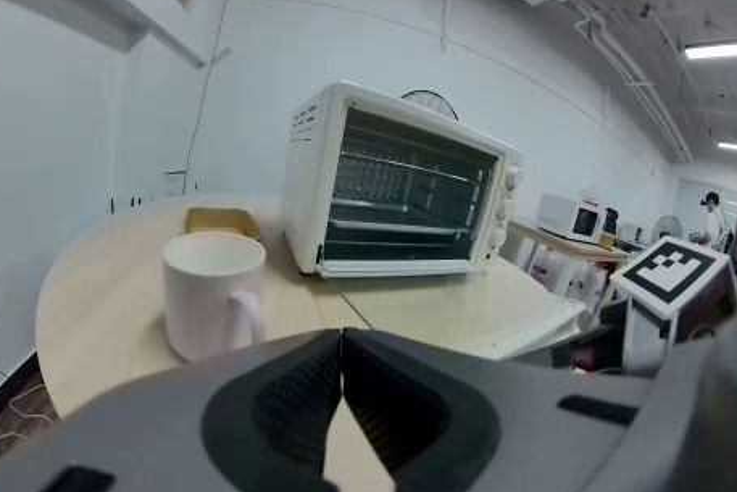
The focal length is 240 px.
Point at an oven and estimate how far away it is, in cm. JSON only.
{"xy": [400, 189], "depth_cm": 61.9}
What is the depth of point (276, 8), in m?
1.481
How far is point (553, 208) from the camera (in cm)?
126.1
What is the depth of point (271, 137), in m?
1.704
